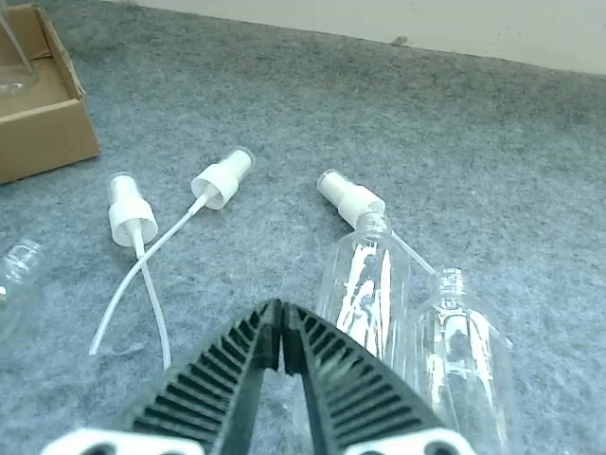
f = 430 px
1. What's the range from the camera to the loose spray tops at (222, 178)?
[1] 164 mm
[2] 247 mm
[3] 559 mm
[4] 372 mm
2
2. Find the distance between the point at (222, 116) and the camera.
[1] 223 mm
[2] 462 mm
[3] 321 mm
3
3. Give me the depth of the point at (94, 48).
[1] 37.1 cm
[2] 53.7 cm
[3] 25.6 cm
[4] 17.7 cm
1
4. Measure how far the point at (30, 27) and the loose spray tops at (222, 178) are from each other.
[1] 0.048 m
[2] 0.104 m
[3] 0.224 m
3
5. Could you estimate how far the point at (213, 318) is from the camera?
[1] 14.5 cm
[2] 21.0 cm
2
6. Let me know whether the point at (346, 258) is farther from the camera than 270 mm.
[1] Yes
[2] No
2
